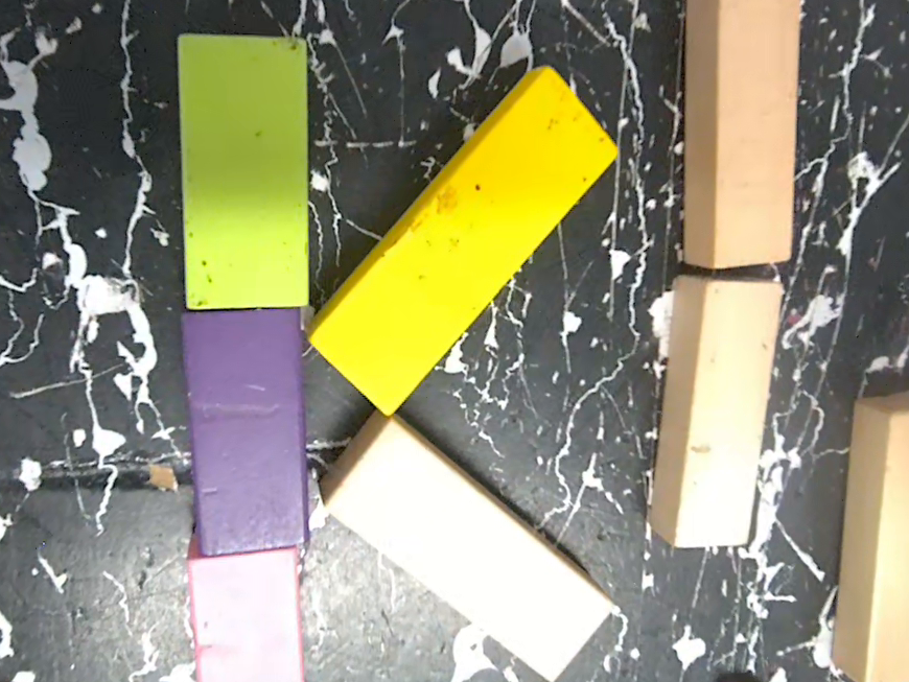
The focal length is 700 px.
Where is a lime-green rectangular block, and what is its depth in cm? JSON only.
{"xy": [243, 79], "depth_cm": 16.5}
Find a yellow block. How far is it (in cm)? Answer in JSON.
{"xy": [536, 154], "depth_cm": 18.0}
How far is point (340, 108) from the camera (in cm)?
18.5
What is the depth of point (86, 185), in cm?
17.7
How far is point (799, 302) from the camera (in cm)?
21.9
